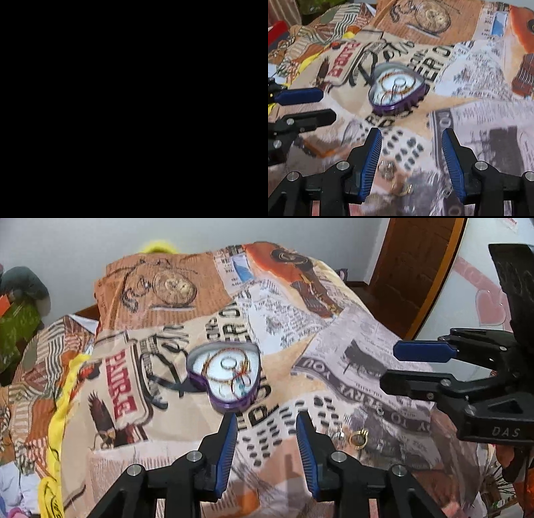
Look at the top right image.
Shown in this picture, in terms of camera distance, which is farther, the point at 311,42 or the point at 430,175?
the point at 311,42

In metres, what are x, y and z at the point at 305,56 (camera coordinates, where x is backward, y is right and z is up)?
(-0.701, -0.461, 0.233)

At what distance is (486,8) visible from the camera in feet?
1.911

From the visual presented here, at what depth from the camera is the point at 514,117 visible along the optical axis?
24.1cm

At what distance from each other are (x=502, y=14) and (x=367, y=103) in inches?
25.19

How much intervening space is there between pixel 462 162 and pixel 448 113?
0.171m

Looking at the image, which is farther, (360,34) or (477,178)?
(360,34)

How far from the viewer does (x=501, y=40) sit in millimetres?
390

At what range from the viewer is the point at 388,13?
528 millimetres

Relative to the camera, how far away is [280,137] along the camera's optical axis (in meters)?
0.111

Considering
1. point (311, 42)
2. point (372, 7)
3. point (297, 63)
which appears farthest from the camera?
point (372, 7)

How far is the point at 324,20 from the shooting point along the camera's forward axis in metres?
0.952

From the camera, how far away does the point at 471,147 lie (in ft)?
0.714

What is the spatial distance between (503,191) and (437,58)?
1.071ft

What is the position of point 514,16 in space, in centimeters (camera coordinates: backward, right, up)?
(-50.4, 45.2, 35.8)

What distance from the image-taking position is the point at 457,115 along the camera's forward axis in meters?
0.240

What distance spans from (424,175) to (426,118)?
87 mm

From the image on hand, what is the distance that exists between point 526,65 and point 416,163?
1.301ft

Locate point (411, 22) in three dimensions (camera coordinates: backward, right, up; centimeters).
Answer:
(-51.4, 3.4, 27.9)

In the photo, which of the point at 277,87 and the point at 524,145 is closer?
the point at 277,87

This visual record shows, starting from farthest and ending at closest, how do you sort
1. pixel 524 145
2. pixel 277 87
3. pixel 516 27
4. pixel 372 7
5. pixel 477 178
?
pixel 372 7
pixel 516 27
pixel 524 145
pixel 277 87
pixel 477 178

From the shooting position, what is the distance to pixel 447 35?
1.698 feet

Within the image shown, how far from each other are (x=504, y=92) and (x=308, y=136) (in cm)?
35.8
